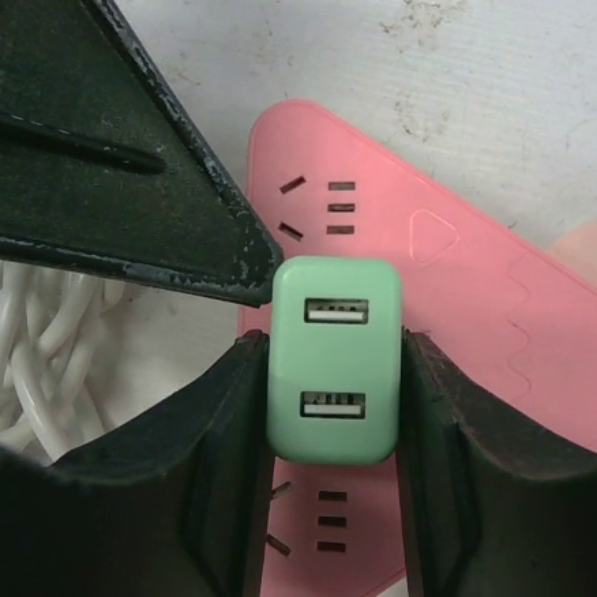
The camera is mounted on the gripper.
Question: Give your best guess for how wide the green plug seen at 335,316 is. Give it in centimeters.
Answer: 2.5 cm

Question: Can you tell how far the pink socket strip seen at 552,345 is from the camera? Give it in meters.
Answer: 0.151 m

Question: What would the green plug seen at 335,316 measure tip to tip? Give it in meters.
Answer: 0.039 m

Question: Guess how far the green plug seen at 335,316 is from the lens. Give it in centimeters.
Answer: 11.5 cm

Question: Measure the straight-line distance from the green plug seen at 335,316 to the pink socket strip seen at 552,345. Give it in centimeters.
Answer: 6.6 cm

